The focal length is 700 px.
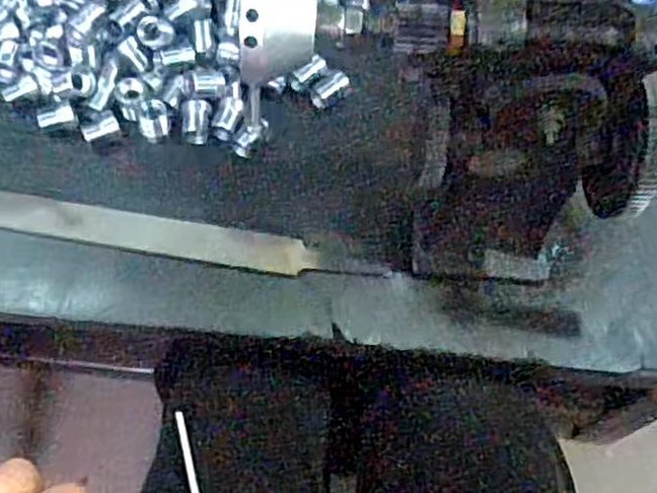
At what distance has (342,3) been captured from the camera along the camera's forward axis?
1.672 feet

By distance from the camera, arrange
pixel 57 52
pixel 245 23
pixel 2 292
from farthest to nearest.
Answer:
1. pixel 57 52
2. pixel 2 292
3. pixel 245 23

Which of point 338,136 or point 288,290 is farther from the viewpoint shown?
point 338,136

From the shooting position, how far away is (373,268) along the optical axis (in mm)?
430

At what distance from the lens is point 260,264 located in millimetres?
423

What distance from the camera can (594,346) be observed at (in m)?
0.43

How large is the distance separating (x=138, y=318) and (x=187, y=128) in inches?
5.01

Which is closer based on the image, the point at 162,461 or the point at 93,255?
the point at 93,255

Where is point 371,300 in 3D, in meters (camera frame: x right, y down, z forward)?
(0.025, 0.032, 0.419)

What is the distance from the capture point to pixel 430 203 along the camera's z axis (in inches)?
17.24

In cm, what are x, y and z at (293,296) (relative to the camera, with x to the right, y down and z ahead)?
(-2.1, 3.0, 41.8)

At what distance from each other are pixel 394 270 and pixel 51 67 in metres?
0.26

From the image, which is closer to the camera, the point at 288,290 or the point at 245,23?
the point at 245,23

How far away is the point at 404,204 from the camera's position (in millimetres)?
440

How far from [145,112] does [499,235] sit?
239mm

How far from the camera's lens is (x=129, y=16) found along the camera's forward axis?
0.45 metres

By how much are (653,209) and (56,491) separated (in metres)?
0.36

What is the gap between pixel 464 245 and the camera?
1.430ft

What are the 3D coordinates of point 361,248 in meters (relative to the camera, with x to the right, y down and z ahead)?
(0.020, 0.001, 0.436)

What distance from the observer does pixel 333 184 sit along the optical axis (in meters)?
0.46

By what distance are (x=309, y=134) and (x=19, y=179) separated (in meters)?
0.19

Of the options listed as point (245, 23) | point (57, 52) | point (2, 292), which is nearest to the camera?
point (245, 23)
